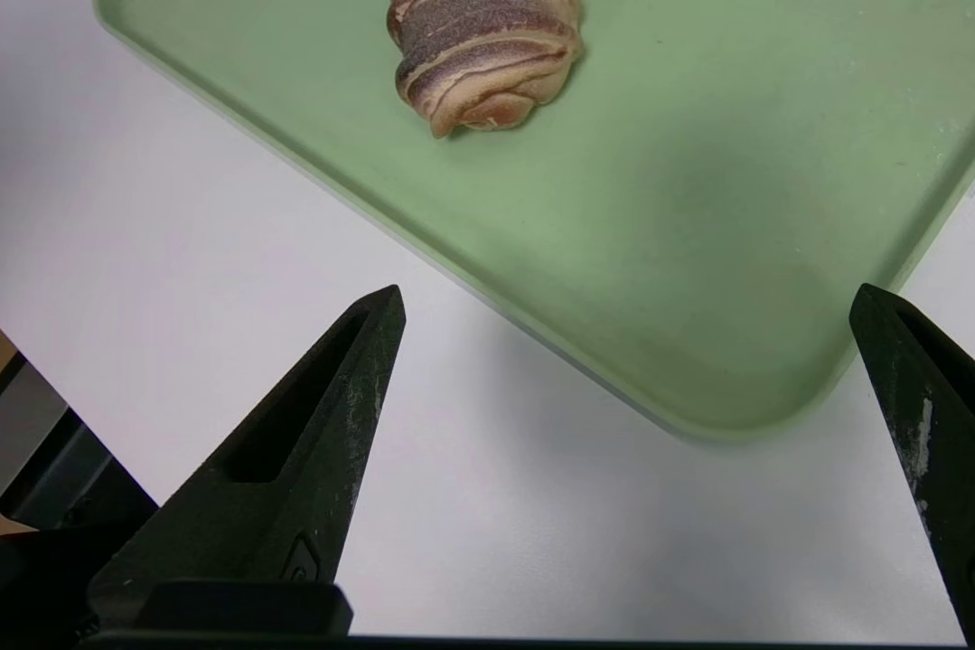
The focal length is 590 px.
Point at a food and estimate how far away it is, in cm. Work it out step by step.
Position in the image: (492, 51)
Endpoints: (398, 69), (569, 69)
Span in pixels = 569 − 398 = 171 px
True span ≈ 5.9 cm
Depth = focal length × true span / span in pixels = 590 × 5.9 / 171 = 20.4 cm
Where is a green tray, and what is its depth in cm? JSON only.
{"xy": [736, 177], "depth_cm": 19.8}
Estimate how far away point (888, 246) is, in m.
0.182
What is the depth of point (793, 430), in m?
0.179
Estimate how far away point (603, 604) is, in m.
0.183
